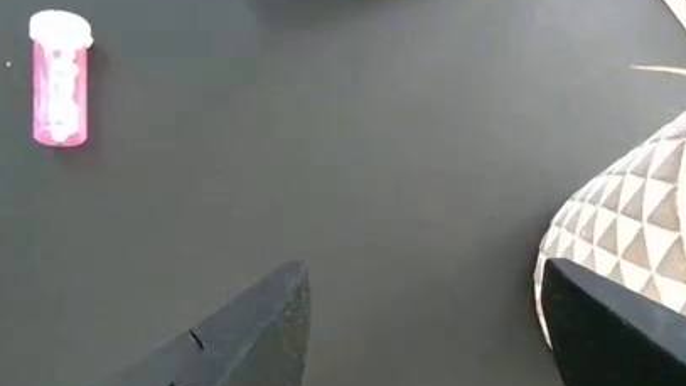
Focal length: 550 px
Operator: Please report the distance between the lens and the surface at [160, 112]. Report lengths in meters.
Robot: 0.294 m
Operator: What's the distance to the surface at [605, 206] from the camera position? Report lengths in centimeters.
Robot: 20.9 cm
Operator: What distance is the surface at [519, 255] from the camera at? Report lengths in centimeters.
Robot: 28.1 cm
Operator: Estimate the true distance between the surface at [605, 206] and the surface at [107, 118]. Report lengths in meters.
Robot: 0.242 m
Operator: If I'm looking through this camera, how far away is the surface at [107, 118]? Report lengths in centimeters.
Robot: 29.1 cm
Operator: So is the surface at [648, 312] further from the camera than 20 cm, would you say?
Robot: nope
